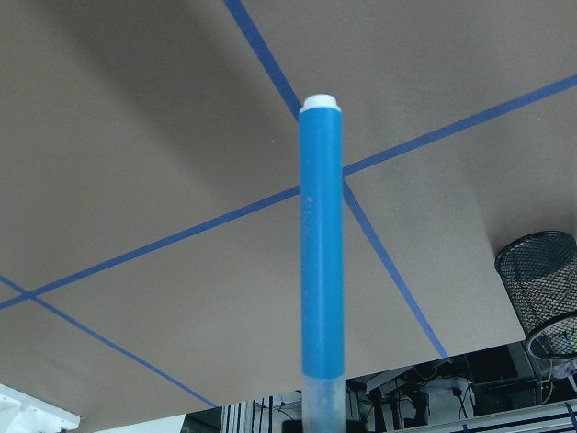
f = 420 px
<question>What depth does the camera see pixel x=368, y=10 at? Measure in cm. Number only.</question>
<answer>28.1</answer>
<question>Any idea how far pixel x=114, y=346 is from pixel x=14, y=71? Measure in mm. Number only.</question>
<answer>423</answer>
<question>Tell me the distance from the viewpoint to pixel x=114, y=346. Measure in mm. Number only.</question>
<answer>609</answer>
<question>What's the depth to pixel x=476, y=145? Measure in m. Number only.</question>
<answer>0.359</answer>
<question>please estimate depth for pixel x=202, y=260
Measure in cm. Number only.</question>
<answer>46.7</answer>
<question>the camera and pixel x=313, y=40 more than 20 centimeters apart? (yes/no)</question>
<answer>yes</answer>
